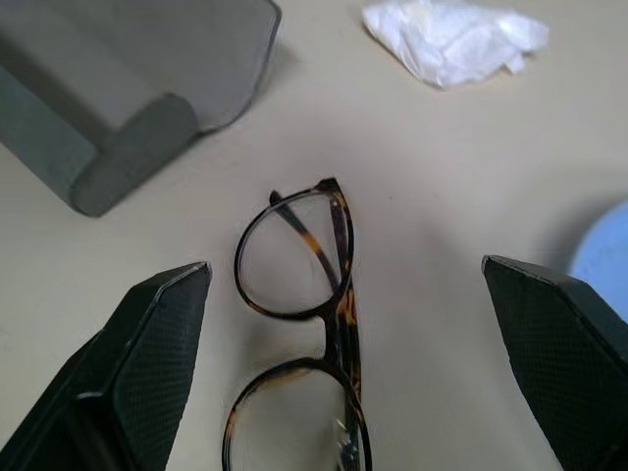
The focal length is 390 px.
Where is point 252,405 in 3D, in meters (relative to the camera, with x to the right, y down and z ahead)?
(-0.019, 0.058, 0.132)

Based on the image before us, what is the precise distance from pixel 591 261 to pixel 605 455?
130 millimetres

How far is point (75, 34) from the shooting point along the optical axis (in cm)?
18.4

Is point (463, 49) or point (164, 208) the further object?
point (463, 49)

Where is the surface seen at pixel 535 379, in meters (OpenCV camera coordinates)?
(0.045, 0.029, 0.077)

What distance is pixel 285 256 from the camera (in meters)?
0.158

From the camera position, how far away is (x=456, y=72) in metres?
0.223

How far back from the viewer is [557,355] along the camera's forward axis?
7.0 cm

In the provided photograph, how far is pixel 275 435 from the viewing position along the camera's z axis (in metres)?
0.130

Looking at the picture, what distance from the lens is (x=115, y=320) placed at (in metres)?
0.065

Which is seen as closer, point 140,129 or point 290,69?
point 140,129

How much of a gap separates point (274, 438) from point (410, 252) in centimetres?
9.0

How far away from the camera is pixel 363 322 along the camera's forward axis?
0.498 ft

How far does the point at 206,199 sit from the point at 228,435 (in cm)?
9.0

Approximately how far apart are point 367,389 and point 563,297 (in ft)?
0.289

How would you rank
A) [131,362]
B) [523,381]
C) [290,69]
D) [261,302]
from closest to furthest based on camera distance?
[131,362], [523,381], [261,302], [290,69]

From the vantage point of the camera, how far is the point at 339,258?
0.162 metres
